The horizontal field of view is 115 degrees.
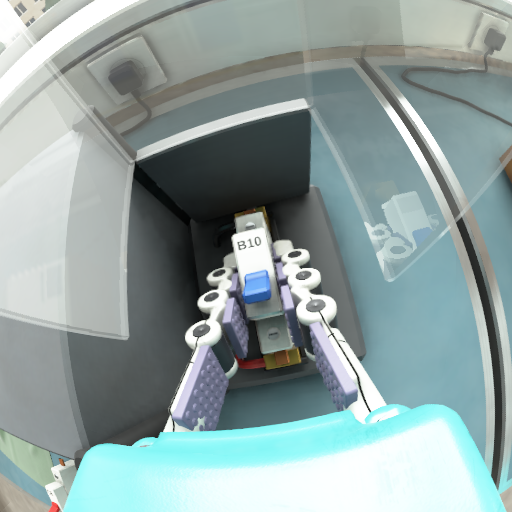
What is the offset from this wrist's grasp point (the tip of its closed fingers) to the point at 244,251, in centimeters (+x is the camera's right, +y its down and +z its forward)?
(-0.9, -1.4, -2.0)

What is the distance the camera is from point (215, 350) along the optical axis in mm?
92

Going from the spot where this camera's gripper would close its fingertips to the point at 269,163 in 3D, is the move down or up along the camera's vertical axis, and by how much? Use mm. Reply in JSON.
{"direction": "up", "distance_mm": 70}

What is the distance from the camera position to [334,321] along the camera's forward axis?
3.44 inches

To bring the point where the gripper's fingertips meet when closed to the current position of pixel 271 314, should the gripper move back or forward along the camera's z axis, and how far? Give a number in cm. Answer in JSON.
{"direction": "back", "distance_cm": 2.9}

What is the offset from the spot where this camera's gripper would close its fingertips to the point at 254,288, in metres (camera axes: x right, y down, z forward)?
(-0.004, 0.003, -0.039)

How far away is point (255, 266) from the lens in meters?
0.126

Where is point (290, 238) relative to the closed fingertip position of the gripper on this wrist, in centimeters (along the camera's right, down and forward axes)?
(2.3, -2.5, 4.7)

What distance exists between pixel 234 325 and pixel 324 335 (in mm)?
39

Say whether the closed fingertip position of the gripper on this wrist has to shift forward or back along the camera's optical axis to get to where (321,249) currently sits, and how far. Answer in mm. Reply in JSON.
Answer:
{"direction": "forward", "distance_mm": 41}

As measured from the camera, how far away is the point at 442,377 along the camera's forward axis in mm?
169

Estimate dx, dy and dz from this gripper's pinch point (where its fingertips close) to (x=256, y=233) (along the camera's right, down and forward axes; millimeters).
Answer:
(-3, -23, -19)

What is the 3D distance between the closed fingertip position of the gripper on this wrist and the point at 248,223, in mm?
32

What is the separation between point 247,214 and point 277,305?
65 mm

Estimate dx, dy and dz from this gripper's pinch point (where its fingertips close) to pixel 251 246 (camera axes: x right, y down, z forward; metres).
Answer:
(-0.006, -0.016, -0.020)

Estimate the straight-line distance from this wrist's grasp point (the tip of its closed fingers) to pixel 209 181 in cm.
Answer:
7.0

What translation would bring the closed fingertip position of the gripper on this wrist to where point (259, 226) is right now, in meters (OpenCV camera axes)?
(-0.001, -0.029, 0.004)

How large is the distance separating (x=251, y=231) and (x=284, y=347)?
6.5 centimetres

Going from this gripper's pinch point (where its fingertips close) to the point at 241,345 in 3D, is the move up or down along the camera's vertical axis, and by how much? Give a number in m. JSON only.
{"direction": "down", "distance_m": 0.027}

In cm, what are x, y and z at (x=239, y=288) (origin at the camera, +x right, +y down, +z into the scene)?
(-0.8, 1.6, 12.7)
